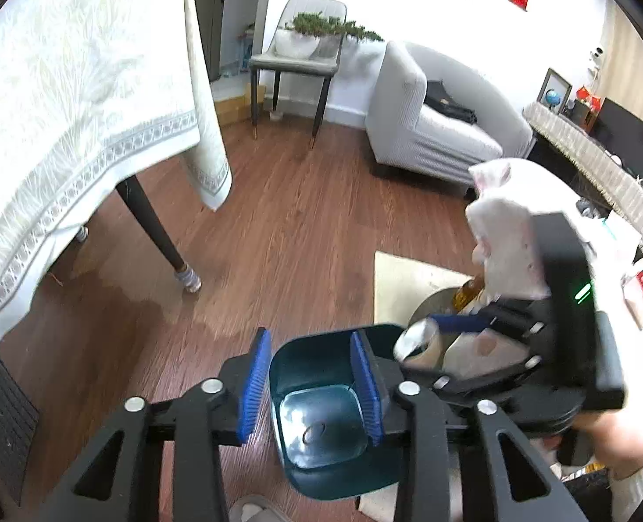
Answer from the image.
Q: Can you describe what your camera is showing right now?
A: I see a room with a wooden floor, a cloth-covered table, a chair, an armchair, and a dark green bin between my black gripper jaws with blue pads, while another gripper device is held by a person on the right.
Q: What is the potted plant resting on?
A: The potted plant is on the seat of a chair.
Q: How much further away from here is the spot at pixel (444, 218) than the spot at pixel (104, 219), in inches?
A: Approx. 12.9 inches
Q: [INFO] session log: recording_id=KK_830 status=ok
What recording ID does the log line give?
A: The recording ID is KK_830.
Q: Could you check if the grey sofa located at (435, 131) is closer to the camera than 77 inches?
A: Yes
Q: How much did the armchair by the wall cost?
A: I can't tell what the armchair cost from this photo.
